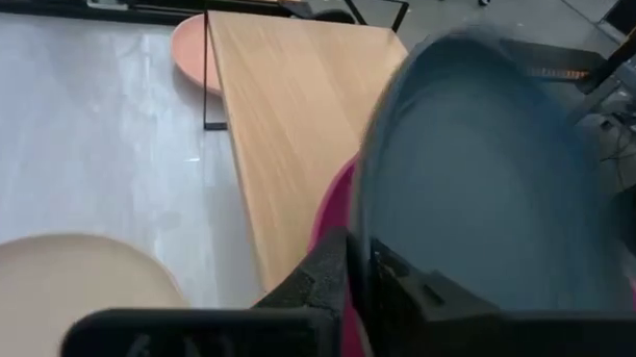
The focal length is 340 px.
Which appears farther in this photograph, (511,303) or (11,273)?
(11,273)

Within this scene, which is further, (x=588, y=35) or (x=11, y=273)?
(x=588, y=35)

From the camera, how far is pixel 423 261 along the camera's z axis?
12.8 centimetres

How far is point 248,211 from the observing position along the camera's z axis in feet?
0.61

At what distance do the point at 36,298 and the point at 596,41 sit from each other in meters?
4.75

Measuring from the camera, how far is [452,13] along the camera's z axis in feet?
9.55

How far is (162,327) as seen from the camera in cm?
3.6

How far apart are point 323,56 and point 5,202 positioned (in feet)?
0.99

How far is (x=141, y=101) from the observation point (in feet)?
1.30

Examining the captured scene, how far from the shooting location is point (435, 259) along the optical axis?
133 millimetres

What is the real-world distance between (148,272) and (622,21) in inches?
197.67

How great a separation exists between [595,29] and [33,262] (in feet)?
16.69

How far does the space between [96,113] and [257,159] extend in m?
0.27

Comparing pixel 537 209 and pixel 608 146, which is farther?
pixel 608 146

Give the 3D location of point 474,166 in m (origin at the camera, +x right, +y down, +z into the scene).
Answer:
(0.076, -0.006, 0.163)

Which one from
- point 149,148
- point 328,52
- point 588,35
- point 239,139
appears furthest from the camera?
point 588,35

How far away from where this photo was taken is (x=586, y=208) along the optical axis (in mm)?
188

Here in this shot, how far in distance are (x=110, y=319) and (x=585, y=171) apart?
23.6cm

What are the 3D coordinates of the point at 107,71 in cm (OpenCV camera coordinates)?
(-25.8, -13.2, 41.1)

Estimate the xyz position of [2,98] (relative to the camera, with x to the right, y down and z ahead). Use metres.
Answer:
(-0.327, -0.083, 0.347)

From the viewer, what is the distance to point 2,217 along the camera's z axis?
0.28 m

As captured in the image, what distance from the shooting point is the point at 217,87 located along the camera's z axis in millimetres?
435

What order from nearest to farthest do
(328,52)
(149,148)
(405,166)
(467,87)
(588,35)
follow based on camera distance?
(405,166) < (467,87) < (328,52) < (149,148) < (588,35)
